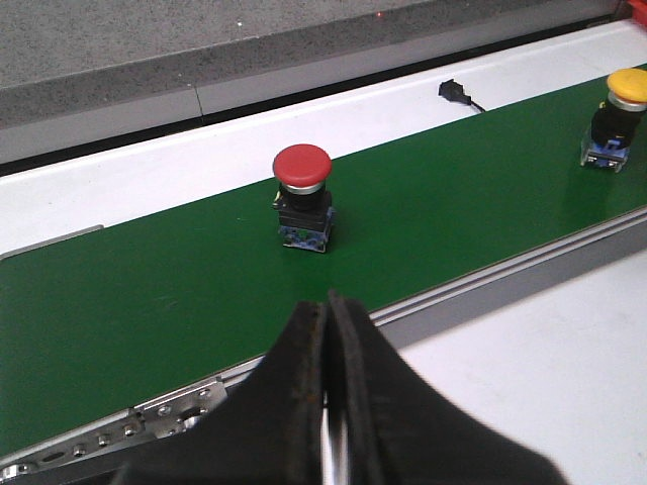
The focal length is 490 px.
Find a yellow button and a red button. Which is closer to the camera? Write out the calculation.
Yellow button: at (628, 83), depth ~ 35.6 cm
Red button: at (301, 166), depth ~ 30.4 cm
Compare the depths: 30.4 < 35.6
Answer: red button
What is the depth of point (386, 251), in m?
0.357
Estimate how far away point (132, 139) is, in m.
0.560
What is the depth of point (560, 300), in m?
0.404
